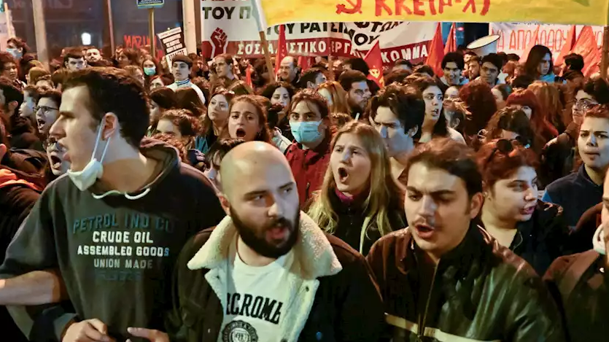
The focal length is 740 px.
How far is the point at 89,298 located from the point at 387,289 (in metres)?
1.09

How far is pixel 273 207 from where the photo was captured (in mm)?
2155

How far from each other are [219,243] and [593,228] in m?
1.78

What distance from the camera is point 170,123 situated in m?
5.39

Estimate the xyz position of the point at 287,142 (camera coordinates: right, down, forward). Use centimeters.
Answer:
(-12, -21, 544)

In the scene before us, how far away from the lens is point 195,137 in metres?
5.92

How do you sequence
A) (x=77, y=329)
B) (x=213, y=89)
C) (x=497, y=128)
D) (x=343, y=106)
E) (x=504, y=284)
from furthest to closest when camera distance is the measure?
1. (x=213, y=89)
2. (x=343, y=106)
3. (x=497, y=128)
4. (x=77, y=329)
5. (x=504, y=284)

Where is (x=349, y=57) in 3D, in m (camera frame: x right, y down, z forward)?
(0.58, -1.45, 9.38)

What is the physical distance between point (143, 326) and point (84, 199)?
1.65 feet

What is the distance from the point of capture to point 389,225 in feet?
10.7

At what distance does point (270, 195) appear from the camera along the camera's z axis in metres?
2.16

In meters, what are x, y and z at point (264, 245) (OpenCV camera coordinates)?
(-0.12, 0.22, 2.21)

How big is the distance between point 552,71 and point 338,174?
6.98 m

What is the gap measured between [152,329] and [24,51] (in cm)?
1183

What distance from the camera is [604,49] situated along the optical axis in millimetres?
5684

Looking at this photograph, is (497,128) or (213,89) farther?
(213,89)

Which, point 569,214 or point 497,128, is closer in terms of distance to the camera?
point 569,214

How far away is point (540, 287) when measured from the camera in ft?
7.11

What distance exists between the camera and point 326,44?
395 inches

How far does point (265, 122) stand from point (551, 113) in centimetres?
275

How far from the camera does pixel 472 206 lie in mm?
2239

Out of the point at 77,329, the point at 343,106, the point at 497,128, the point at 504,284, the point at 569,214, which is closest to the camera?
the point at 504,284

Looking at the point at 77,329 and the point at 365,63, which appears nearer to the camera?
the point at 77,329
